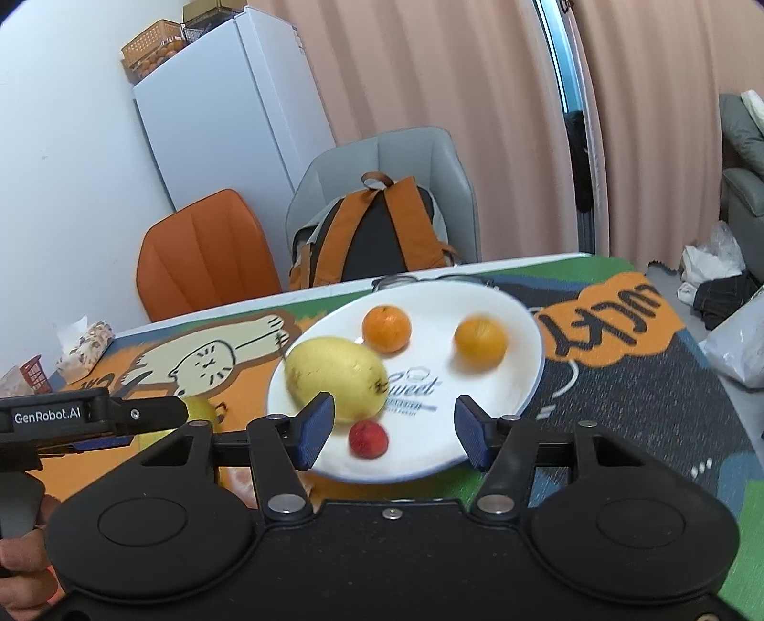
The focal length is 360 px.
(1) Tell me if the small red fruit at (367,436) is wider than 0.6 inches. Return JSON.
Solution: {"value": true}
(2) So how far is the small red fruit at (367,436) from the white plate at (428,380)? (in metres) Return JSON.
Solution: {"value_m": 0.077}
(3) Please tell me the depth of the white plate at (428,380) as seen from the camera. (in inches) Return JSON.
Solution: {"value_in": 10.8}
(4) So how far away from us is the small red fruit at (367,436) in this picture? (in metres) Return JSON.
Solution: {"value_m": 0.216}
